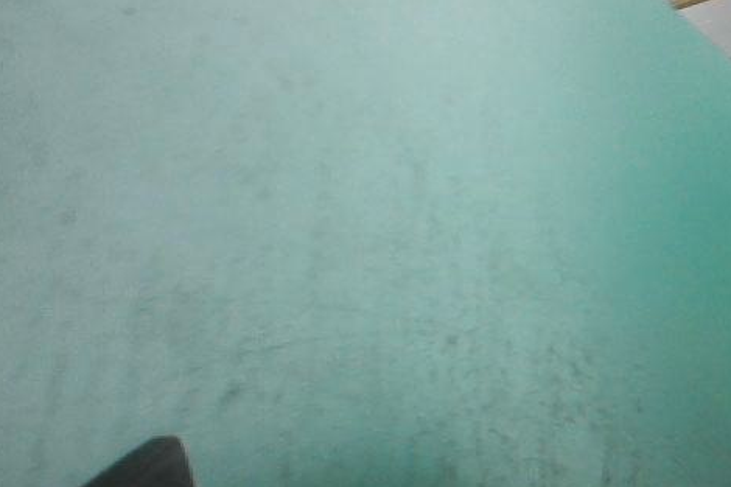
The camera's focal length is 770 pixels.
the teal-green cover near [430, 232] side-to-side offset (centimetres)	1.2 left
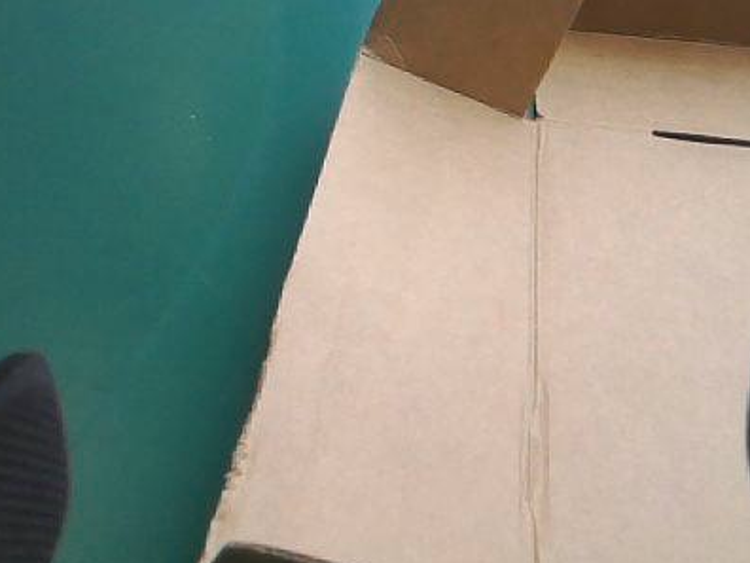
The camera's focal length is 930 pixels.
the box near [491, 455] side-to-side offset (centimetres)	3.2 right
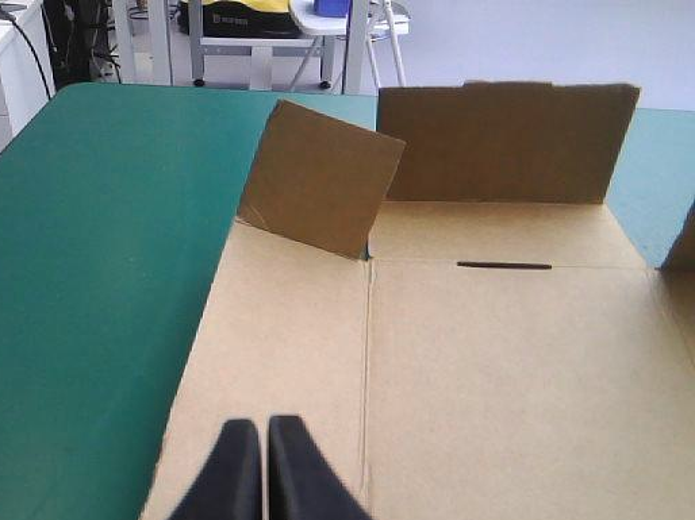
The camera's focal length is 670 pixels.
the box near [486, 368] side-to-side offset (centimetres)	13.3 right
